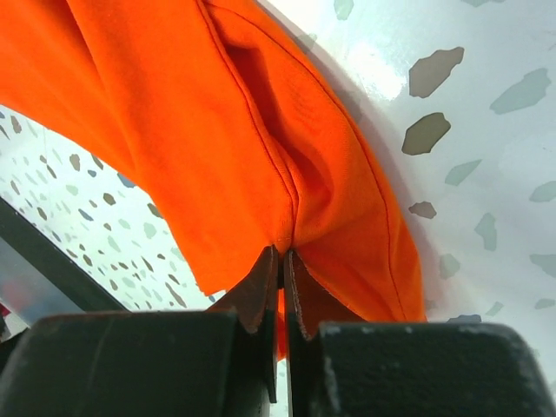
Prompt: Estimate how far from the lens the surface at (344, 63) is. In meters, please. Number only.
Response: 0.130

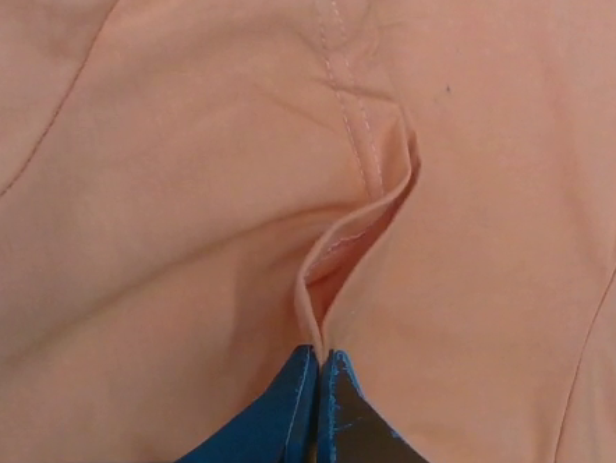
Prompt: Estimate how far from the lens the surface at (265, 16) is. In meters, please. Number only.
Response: 0.175

